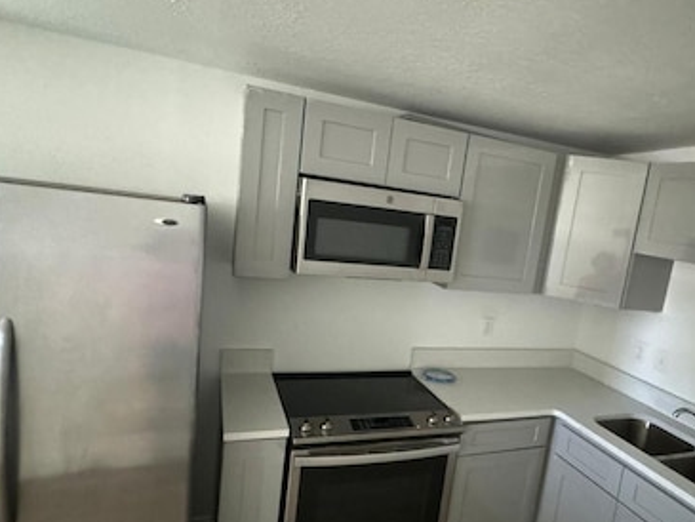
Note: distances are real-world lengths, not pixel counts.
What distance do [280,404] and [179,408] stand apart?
0.57 metres

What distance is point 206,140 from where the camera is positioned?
2.36 metres

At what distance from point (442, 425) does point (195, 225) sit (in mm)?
1346

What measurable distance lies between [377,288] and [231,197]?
0.88 metres

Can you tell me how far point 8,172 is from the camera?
2.22 m

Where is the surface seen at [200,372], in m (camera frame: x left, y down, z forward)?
(0.68, 0.56, 2.46)

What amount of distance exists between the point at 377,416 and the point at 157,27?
1.73 meters

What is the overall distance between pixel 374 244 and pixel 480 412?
98 centimetres

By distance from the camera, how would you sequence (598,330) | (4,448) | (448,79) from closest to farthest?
(4,448) < (448,79) < (598,330)

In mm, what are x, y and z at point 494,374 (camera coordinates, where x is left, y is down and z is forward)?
(-937, 716, 2776)

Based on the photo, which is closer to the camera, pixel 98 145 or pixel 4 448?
pixel 4 448

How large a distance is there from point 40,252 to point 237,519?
123cm

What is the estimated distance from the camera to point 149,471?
66.7 inches

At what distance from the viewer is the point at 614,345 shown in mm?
2689

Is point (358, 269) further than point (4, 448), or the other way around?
point (358, 269)

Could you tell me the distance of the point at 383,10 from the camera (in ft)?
4.44

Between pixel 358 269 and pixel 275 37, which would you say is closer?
pixel 275 37

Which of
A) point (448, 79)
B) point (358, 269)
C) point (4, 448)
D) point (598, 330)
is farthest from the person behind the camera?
point (598, 330)

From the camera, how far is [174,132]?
233cm

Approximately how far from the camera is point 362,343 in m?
2.67

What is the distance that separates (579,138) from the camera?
2.50 meters

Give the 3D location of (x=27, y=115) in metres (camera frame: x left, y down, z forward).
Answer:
(1.24, -0.57, 2.21)

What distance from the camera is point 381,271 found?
220 centimetres
